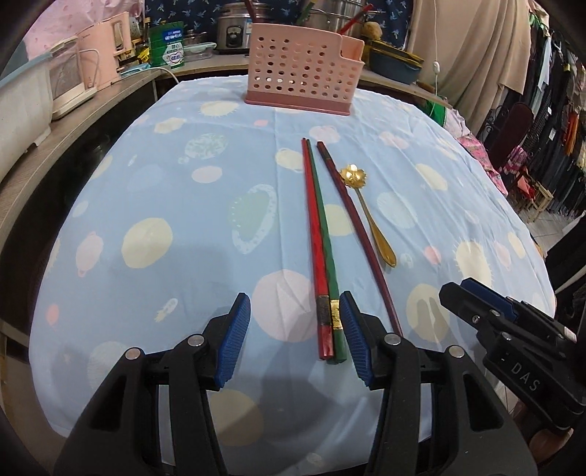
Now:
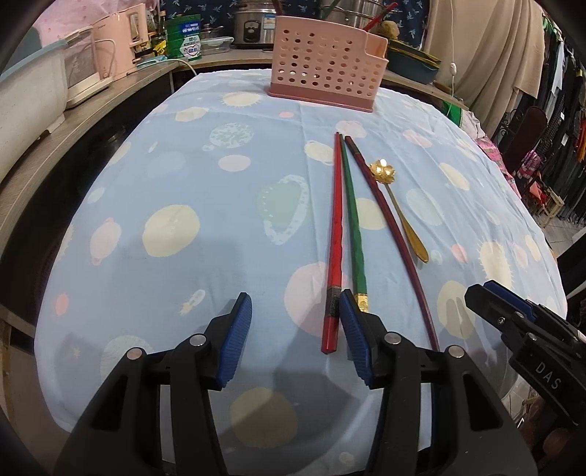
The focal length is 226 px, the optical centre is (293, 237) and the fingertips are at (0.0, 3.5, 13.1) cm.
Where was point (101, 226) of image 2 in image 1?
[85, 239]
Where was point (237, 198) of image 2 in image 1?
[208, 209]
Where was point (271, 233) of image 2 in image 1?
[238, 242]
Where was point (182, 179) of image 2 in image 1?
[158, 192]
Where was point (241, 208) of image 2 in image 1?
[211, 219]
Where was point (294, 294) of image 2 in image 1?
[260, 302]
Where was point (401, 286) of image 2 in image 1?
[368, 291]
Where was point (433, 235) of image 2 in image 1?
[404, 239]
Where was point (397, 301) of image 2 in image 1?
[365, 306]
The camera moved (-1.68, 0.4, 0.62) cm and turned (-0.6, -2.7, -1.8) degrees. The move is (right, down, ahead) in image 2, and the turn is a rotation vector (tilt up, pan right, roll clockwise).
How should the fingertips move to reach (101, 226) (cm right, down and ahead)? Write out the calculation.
Match in image 1: (85, 239)
Lens distortion: too large to triangulate
Depth by eye ≈ 14.1 cm
Right of the camera ≈ -16.5 cm
Down from the camera ≈ -0.9 cm
From the fingertips = (right, down, depth) − fingertips = (-16.5, -0.9, 14.1) − (0.0, 3.5, 13.1) = (-16.5, -4.4, 1.0) cm
If I closed now, would that point be between the fingertips? no
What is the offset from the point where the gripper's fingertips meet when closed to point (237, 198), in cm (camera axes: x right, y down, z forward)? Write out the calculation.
Match in image 1: (208, 209)
Lens distortion: too large to triangulate
Depth by eye ≈ 17.2 cm
Right of the camera ≈ -4.4 cm
Down from the camera ≈ -3.1 cm
From the fingertips = (right, down, depth) − fingertips = (-4.4, -3.1, 17.2) − (0.0, 3.5, 13.1) = (-4.4, -6.6, 4.1) cm
If I closed now, would that point be between the fingertips? no
